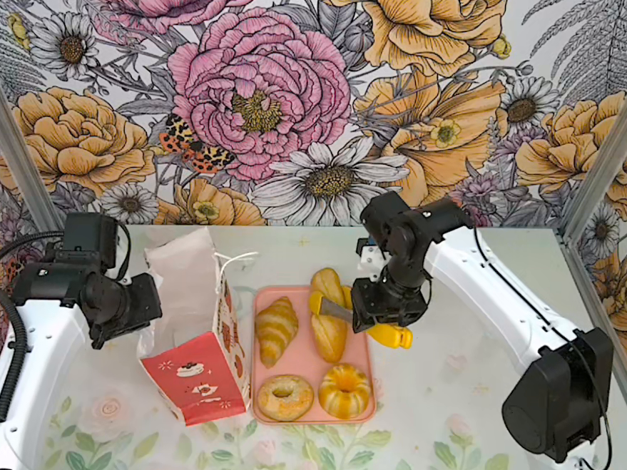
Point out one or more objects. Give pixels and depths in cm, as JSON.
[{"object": "bundt cake bread", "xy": [344, 390], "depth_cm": 94.2}, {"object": "croissant bread", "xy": [275, 324], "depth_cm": 102.9}, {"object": "glazed donut", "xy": [280, 398], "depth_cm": 93.7}]
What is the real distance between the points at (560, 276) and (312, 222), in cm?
55.7
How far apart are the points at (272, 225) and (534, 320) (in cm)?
78.8
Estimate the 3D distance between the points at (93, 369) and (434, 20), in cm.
85.9
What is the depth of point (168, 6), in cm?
89.2
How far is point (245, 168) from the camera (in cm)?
114.6
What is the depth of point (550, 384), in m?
0.520
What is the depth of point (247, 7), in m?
0.897
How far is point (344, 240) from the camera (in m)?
1.237
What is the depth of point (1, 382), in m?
0.475
